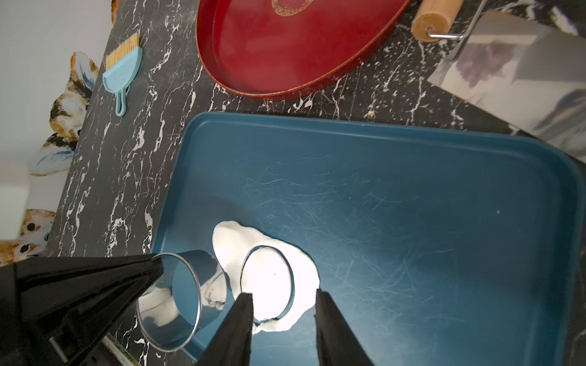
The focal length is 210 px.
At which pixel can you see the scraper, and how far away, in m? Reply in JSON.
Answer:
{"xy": [520, 69], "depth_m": 0.161}

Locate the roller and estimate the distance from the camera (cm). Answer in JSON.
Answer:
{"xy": [436, 19], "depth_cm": 16.9}

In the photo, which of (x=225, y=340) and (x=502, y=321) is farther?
(x=502, y=321)

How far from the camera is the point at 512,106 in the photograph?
0.159m

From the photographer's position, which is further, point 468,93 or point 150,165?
point 150,165

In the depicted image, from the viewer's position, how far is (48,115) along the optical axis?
478mm

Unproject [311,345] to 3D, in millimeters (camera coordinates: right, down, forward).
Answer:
(25, 135, 185)

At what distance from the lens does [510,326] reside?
0.448ft

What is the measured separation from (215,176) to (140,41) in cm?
36.8

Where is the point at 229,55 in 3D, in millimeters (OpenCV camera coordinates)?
(-80, -181, 305)

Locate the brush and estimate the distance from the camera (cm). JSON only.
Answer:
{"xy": [121, 71], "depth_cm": 42.0}

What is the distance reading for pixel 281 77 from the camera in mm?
255

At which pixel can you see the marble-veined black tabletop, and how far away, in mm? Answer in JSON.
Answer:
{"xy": [133, 152], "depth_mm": 368}

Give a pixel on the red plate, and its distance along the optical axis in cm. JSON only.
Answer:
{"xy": [286, 47], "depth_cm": 26.1}

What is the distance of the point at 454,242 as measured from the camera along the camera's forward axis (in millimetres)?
156

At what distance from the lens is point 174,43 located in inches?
14.61

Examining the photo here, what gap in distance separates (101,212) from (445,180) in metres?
0.520

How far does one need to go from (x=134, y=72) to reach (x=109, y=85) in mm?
83

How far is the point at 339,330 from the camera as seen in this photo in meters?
0.067

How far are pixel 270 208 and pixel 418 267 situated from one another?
0.143m

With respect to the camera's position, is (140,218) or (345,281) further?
(140,218)

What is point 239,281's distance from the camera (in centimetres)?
22.6
